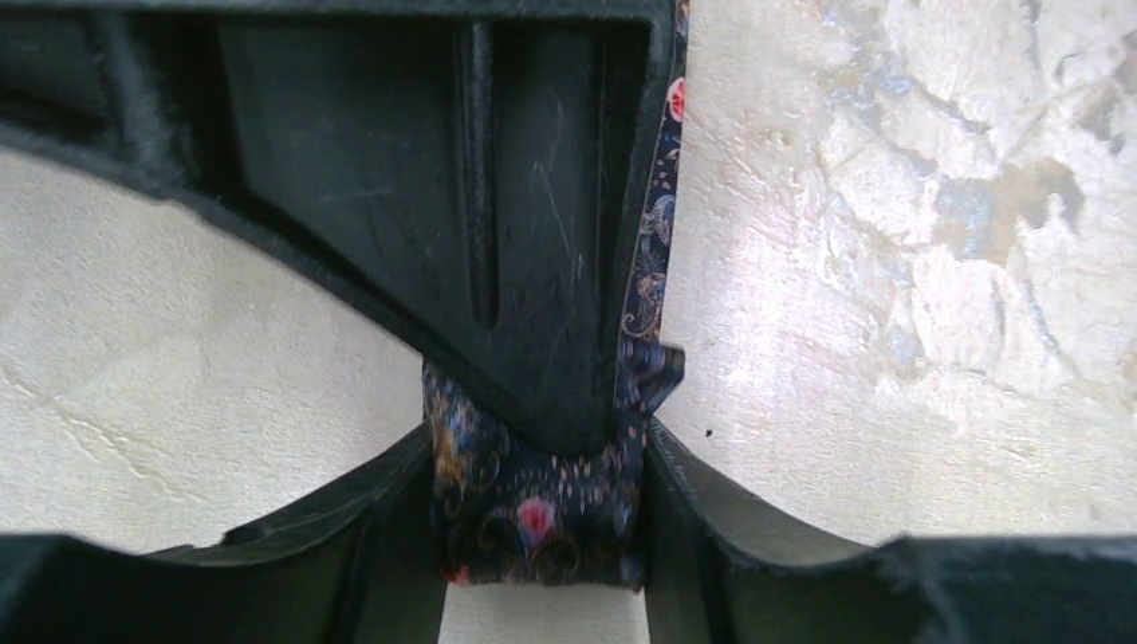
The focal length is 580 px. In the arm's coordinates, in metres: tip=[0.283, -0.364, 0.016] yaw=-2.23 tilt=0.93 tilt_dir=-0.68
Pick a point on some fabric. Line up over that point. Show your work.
Fabric: at (534, 510)
Where the gripper would land: (547, 419)
Error right in the picture ≈ -0.002 m
Error up in the picture ≈ -0.014 m
Picture right, in the arm's axes = (cos(yaw), sin(yaw)) = (cos(-2.23), sin(-2.23)) = (-0.612, -0.790)
Picture up, in the arm's axes = (-sin(yaw), cos(yaw)) = (0.790, -0.612)
Move = error right × picture right + error up × picture up = -0.002 × (-0.612, -0.790) + (-0.014) × (0.790, -0.612) = (-0.010, 0.010) m
Goal = tip + move = (0.283, -0.364) + (-0.010, 0.010) = (0.273, -0.354) m
Distance to move = √((-0.010)² + 0.010²) = 0.014 m
Lined up already (within 0.02 m)? 0.014 < 0.02, so yes
